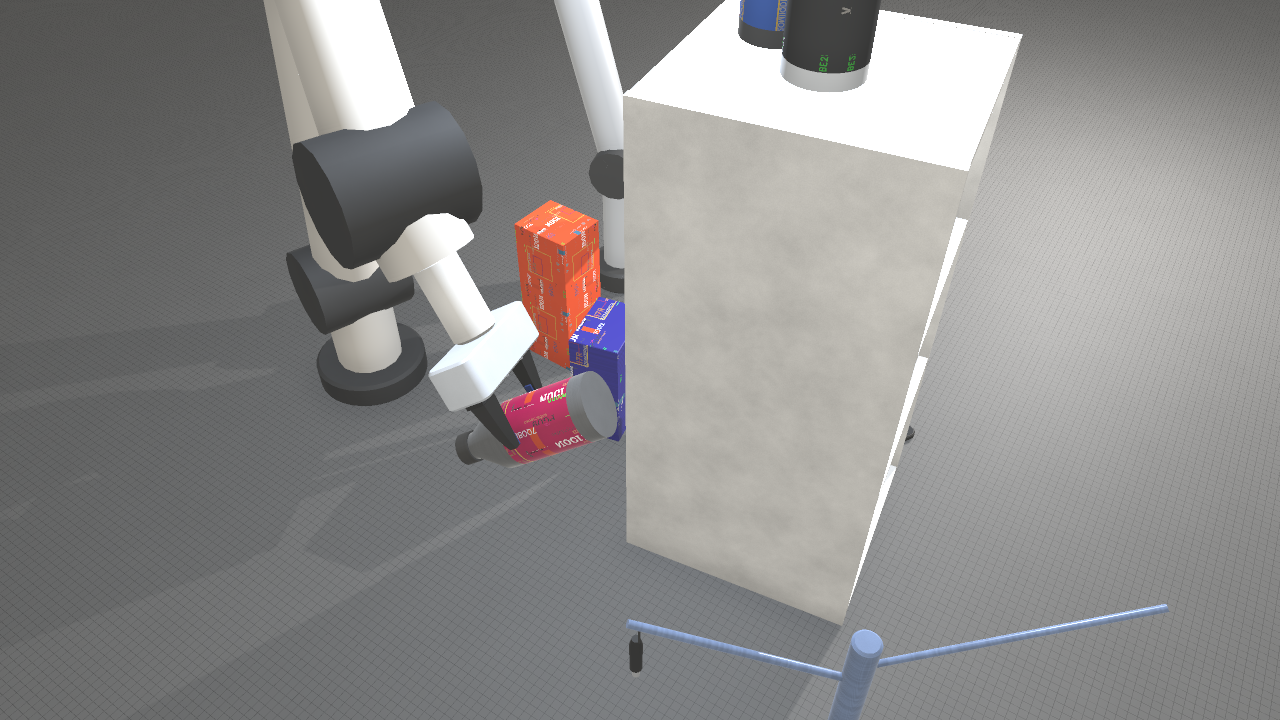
How far back from the lens is the point at x=555, y=282 (cm)? Round it.
=> 115 cm
The plug near x=635, y=656 is how far from the box near x=557, y=274 (cm)? Round it.
=> 60 cm
Would you say the plug near x=635, y=656 lies more than 50 cm from where the camera is? (Y/N)
=> Y
what is distance of the point at x=814, y=488 to the camera
In cm, please. Round it.
=> 84 cm
How far is the bottle near x=546, y=422 to the point at x=814, y=488 (cm)? Round it.
=> 25 cm
Which one is deeper in the image, the bottle near x=546, y=422 or the box near x=557, y=274?
=> The box
distance camera the point at x=52, y=414
In cm, please. Round it.
=> 118 cm
Which is further off, the point at x=604, y=274 or the point at x=561, y=268?
=> The point at x=604, y=274
